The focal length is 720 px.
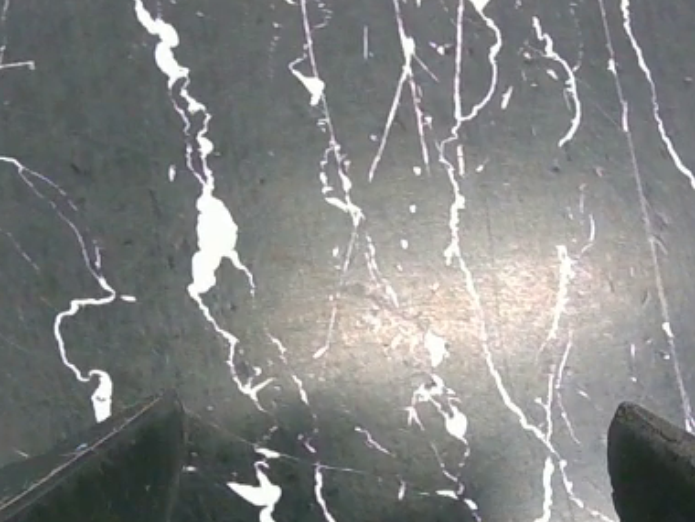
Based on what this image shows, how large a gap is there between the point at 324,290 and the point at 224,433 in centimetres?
4.7

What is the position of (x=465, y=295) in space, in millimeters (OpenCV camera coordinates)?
(34, 10, 203)

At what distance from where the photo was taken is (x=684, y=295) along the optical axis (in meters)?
0.205

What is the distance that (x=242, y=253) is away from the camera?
0.203 m

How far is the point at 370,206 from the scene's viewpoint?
20.7cm

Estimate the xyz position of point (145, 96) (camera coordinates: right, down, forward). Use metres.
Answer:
(-0.056, -0.046, 0.211)

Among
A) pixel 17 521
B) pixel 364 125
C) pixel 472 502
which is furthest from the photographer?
pixel 364 125

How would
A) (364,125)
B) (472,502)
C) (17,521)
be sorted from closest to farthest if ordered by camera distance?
(17,521)
(472,502)
(364,125)

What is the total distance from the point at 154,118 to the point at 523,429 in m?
0.136

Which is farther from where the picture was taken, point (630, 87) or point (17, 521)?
point (630, 87)

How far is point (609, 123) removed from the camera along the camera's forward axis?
215mm

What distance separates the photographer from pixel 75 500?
10.4cm

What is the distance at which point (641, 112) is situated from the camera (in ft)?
0.708

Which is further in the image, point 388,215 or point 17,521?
point 388,215

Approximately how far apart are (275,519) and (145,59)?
0.437 ft

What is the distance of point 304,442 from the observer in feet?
0.634

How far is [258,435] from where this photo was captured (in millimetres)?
193

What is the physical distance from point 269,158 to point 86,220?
0.053m

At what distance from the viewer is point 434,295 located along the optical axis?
202mm

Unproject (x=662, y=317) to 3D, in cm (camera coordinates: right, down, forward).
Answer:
(9.3, 1.6, 20.4)

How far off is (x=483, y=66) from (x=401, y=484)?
0.406 ft

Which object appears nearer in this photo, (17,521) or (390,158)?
(17,521)

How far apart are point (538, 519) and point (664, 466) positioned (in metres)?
0.089
